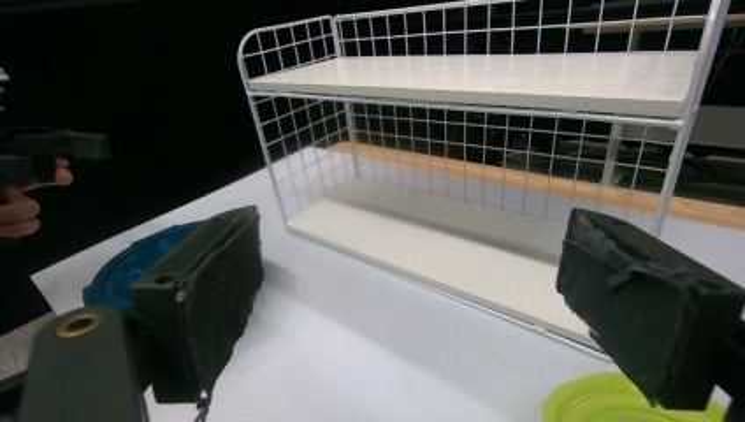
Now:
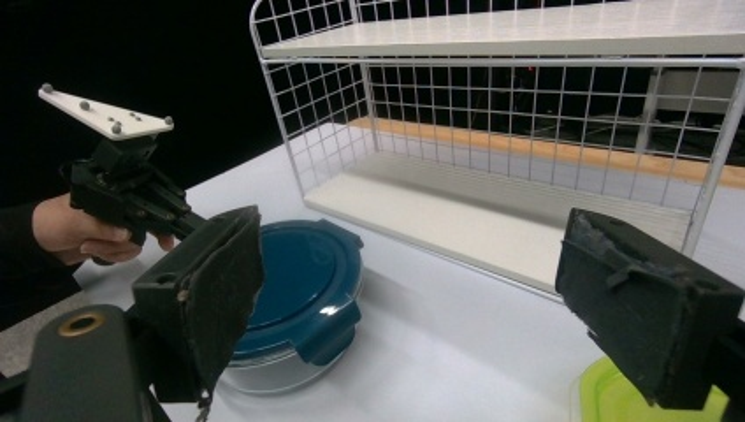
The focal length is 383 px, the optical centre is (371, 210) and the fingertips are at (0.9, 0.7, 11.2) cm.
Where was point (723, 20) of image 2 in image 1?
[660, 84]
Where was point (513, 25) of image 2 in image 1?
[485, 73]
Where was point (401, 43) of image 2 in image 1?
[382, 85]
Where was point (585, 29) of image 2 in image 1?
[548, 82]
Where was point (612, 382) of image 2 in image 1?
[571, 408]
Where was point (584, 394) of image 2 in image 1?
[547, 418]
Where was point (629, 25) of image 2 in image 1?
[585, 82]
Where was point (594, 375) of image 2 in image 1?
[556, 401]
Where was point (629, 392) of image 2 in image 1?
[589, 416]
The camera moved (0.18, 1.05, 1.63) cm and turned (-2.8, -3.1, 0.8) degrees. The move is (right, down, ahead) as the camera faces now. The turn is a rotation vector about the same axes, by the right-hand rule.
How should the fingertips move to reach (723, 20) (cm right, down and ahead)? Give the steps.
Same point in image 1: (660, 84)
Lens distortion: small
With the camera's turn undone = (660, 84) rotated by (2.8, 3.1, -0.8) degrees = (698, 52)
Parallax in y = 52 − 20 = 32 px
Pixels from centre = 52 − 210 = -158 px
Depth = (focal length × move down − pixels from centre × move ahead) ÷ parallax = (383 × 1.05 − (-158) × 1.63) ÷ 32 = (402.15 − (-257.54)) ÷ 32 = 659.69 ÷ 32 = 20.6 cm
Right of the camera = (x − centre x) × depth ÷ focal length = (723 − 371) × 20.6 ÷ 383 = 18.9 cm
Down from the camera = (y − centre y) × depth ÷ focal length = (20 − 210) × 20.6 ÷ 383 = -10.2 cm
Offset = (right, down, depth) − fingertips = (18.9, -10.2, 20.6) − (0.9, 0.7, 11.2) = (18.0, -10.9, 9.4) cm
Would closing now pinch that exact spot? no
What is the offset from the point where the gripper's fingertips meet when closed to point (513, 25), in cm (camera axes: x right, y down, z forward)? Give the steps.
Same point in image 1: (485, 73)
Lens distortion: small
With the camera's turn undone = (485, 73) rotated by (2.8, 3.1, -0.8) degrees = (508, 47)
Parallax in y = 47 − 25 = 22 px
Pixels from centre = 47 − 210 = -163 px
Depth = (focal length × move down − pixels from centre × move ahead) ÷ parallax = (383 × 1.05 − (-163) × 1.63) ÷ 22 = (402.15 − (-265.69)) ÷ 22 = 667.84 ÷ 22 = 30.4 cm
Right of the camera ≈ 11.4 cm
Down from the camera ≈ -14.8 cm
Offset = (right, down, depth) − fingertips = (11.4, -14.8, 30.4) − (0.9, 0.7, 11.2) = (10.5, -15.5, 19.2) cm
Would closing now pinch that exact spot? no
